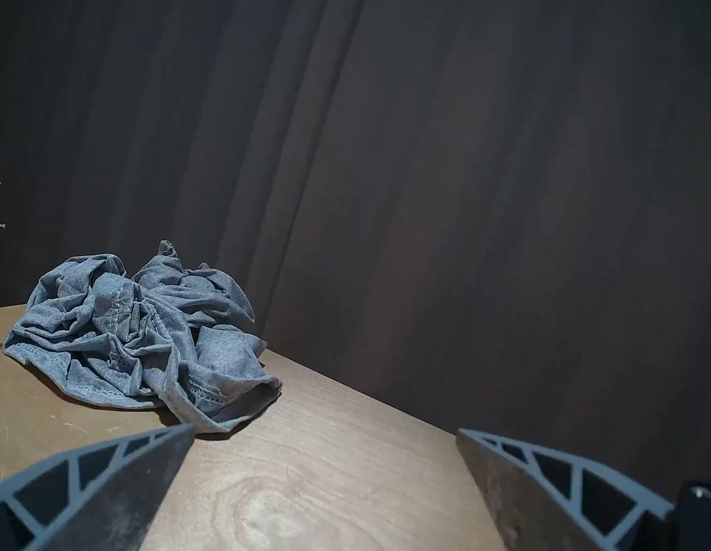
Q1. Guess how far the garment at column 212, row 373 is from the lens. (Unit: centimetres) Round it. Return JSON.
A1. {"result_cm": 22}

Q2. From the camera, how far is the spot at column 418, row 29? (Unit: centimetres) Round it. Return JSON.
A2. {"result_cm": 86}

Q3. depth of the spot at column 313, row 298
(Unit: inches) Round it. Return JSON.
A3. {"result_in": 37}

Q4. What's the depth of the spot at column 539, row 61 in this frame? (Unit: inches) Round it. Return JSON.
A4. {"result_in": 31}

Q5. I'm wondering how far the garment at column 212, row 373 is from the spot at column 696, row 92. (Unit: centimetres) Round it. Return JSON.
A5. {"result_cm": 99}

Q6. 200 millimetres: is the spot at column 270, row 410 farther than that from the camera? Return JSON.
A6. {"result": true}

